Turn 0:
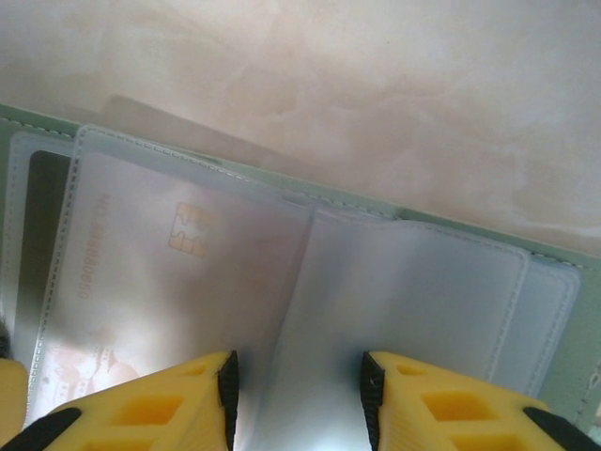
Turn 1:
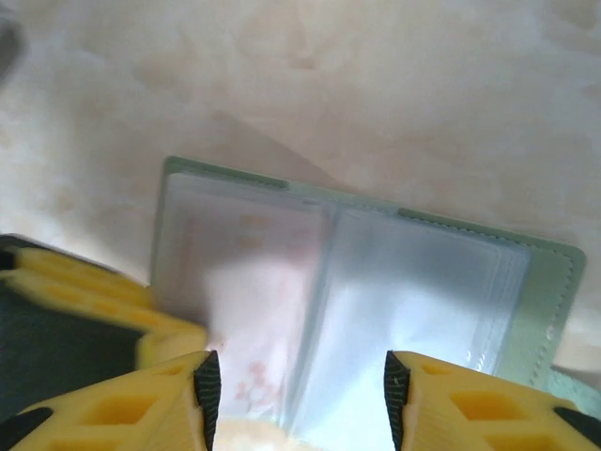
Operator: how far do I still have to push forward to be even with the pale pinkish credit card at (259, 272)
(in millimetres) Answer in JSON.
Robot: {"result_mm": 58}
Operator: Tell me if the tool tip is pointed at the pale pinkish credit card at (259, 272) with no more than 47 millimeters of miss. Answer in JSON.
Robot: {"result": true}
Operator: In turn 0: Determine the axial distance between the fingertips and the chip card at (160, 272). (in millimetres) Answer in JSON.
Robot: {"result_mm": 7}
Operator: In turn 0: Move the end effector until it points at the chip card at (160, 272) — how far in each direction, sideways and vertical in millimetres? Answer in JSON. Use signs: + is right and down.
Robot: {"right_mm": -34, "down_mm": -24}
